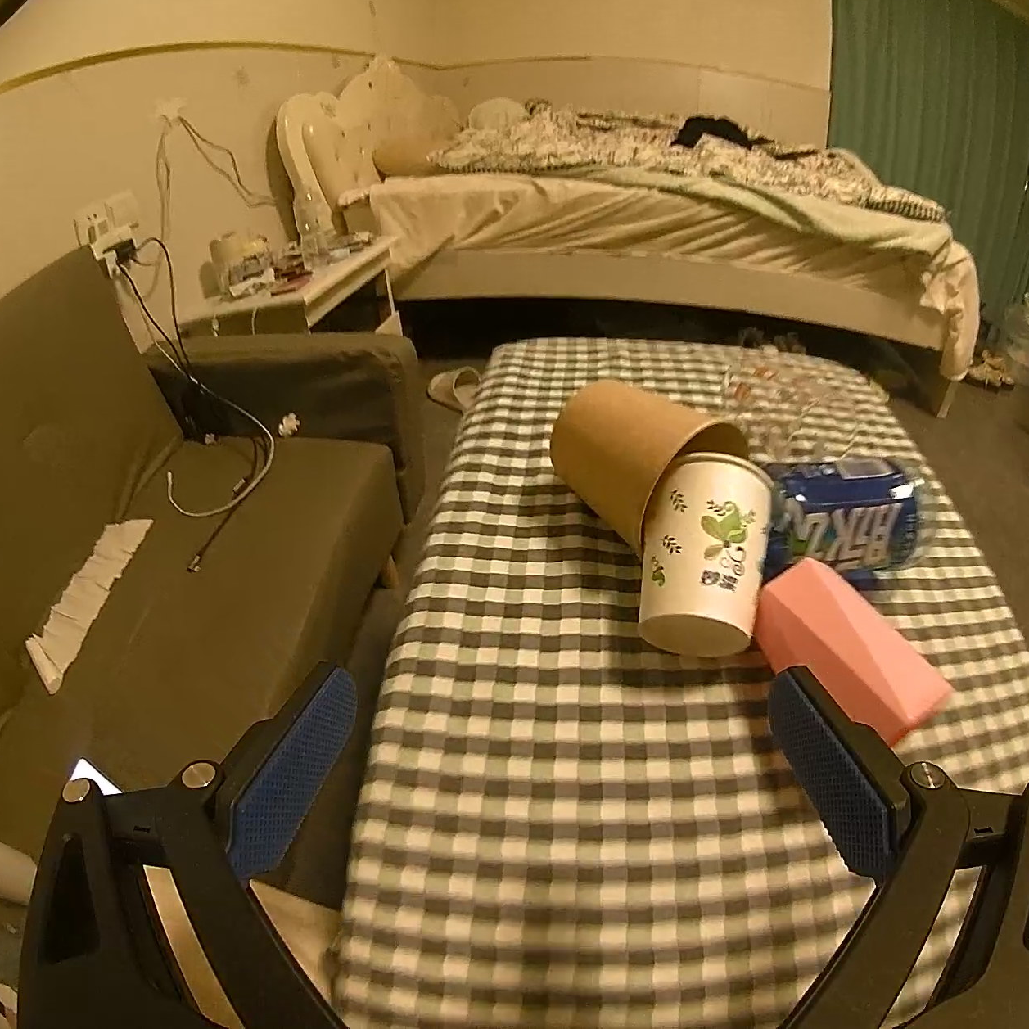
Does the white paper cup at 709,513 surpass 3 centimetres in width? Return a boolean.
True
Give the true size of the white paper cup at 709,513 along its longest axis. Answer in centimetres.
Around 9.6 centimetres long.
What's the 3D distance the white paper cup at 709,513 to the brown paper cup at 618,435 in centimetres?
I'd say 6.3 centimetres.
